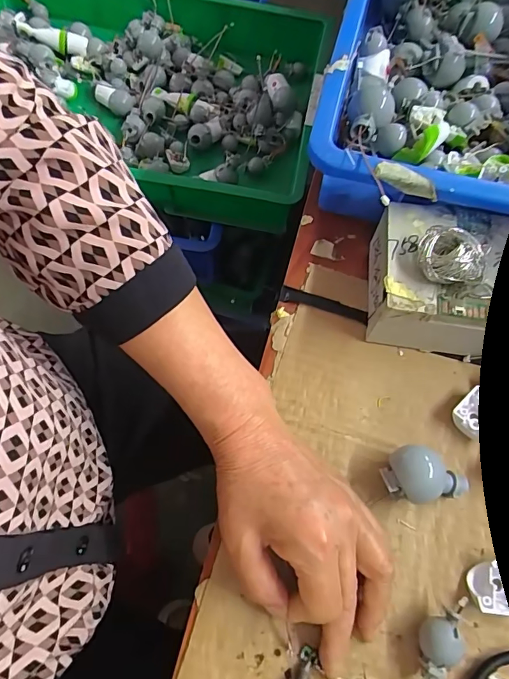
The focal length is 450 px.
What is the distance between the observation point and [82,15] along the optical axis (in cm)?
75.3

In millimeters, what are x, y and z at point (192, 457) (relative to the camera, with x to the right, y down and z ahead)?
(-61, 116, 442)

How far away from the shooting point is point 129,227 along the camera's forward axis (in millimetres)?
253

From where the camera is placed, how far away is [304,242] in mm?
387

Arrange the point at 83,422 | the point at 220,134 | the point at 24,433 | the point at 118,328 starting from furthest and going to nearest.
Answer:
the point at 220,134 → the point at 83,422 → the point at 118,328 → the point at 24,433

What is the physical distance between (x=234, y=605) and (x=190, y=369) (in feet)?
0.496

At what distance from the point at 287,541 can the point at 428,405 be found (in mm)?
156

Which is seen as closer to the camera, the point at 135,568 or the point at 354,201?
the point at 354,201

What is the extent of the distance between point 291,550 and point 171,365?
121 millimetres

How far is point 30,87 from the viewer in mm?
233

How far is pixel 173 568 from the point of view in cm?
76.3

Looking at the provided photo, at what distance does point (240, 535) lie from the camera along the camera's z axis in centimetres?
25.3

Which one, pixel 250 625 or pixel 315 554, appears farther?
pixel 250 625

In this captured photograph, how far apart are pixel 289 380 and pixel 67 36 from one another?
2.293 ft

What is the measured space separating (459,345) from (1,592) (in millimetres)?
318

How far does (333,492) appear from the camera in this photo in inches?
10.25

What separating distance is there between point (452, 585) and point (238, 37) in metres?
0.823

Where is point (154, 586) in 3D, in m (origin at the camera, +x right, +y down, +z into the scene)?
(-0.168, 0.411, 0.750)

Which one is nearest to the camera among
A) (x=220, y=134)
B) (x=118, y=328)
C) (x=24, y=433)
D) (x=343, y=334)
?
(x=24, y=433)

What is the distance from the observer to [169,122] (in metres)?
0.695

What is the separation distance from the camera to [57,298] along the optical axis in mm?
268

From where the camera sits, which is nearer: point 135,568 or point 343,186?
point 343,186

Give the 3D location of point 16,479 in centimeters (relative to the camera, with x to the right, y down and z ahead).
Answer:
(-11.4, 6.7, 21.5)
